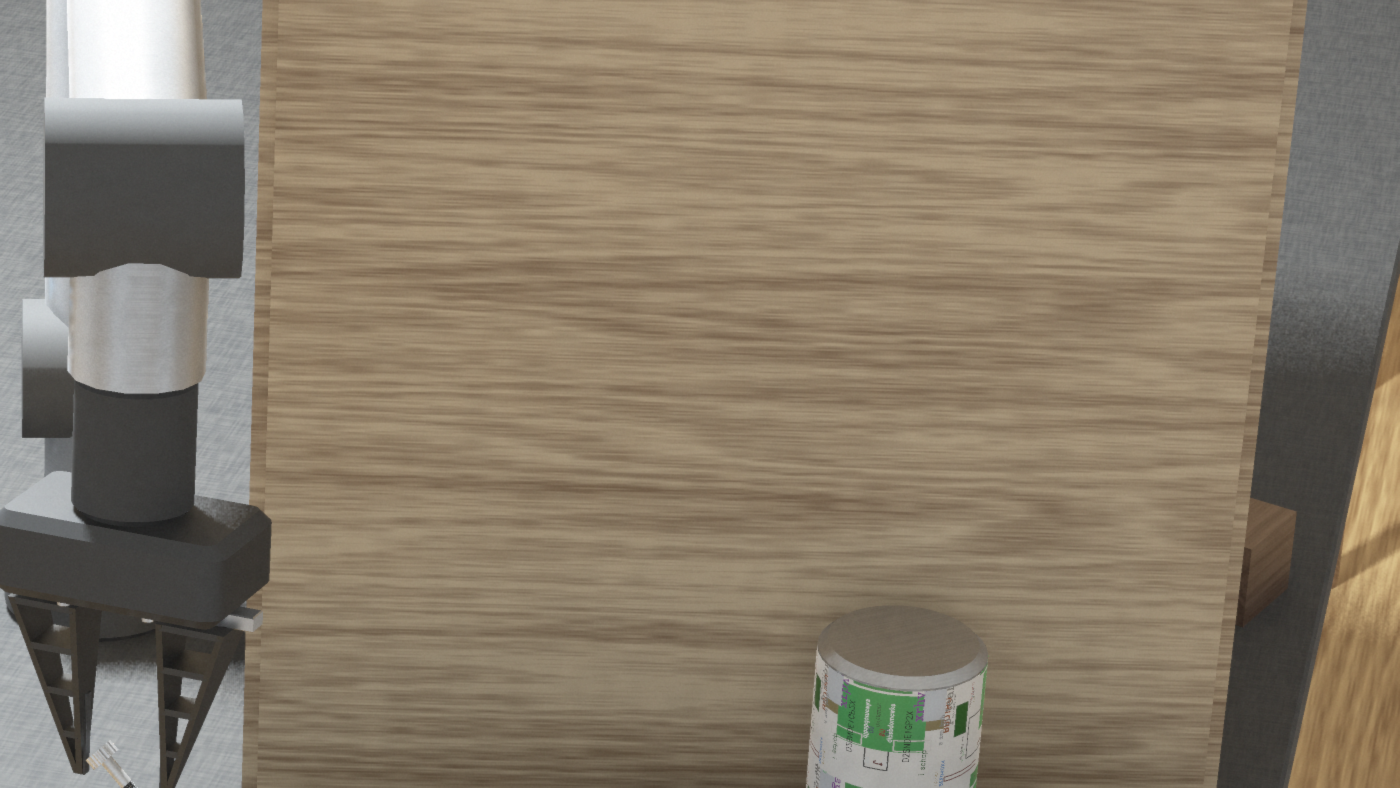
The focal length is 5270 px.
real distance the point at <432, 615> to the point at <805, 153>	0.27 m
camera depth of the point at <1272, 500>	2.68 m
real distance the point at <1188, 35> to the point at <1137, 696>	0.32 m
depth of the point at <1188, 35>	2.21 m
the point at <805, 153> depth	2.23 m
shallower of the point at <1261, 493> and the point at <389, 514>	The point at <389, 514>
depth at the point at <1137, 696>	2.35 m
the point at <432, 615> observed depth	2.31 m
